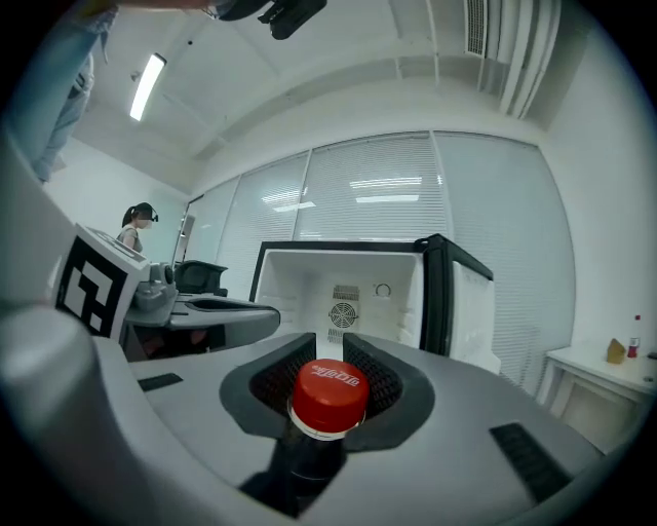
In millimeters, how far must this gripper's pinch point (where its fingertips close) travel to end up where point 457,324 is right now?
269

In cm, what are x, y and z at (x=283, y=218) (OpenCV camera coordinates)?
(-40.1, -35.6, 128.4)

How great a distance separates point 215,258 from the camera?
157.9 cm

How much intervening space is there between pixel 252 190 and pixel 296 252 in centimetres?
163.2

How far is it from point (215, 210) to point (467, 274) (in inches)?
100.94

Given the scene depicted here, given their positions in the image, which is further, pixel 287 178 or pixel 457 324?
pixel 287 178

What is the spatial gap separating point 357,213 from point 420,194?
1.459 feet

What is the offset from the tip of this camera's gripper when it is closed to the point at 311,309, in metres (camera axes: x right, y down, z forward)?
(-0.059, 0.124, 0.423)

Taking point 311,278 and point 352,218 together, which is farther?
point 352,218

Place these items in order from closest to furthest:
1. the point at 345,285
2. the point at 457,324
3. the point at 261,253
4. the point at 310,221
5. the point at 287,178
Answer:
the point at 457,324, the point at 261,253, the point at 345,285, the point at 310,221, the point at 287,178

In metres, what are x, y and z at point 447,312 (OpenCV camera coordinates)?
(0.196, 0.090, 0.218)

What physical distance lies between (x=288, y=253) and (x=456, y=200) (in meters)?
1.08

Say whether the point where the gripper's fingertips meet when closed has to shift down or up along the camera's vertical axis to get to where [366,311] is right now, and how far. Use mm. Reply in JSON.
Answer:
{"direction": "down", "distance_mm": 115}

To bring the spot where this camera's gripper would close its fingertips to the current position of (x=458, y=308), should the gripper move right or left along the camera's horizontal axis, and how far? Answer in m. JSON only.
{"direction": "right", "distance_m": 0.241}

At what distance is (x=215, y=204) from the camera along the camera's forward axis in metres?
1.85

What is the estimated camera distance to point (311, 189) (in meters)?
1.23

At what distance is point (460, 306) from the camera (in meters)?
0.24

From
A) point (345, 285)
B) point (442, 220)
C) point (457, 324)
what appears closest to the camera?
point (457, 324)

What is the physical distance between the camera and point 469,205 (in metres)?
0.77

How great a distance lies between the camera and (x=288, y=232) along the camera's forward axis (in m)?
1.23

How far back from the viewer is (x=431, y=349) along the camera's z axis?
22.1cm

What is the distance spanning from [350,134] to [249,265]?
5.063 feet

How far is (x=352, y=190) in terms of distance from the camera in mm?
1091

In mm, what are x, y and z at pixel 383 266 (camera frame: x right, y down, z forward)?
(133, 18, 377)

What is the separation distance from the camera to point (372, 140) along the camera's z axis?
1.12 metres

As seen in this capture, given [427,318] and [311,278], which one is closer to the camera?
[427,318]

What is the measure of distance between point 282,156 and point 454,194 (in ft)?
5.39
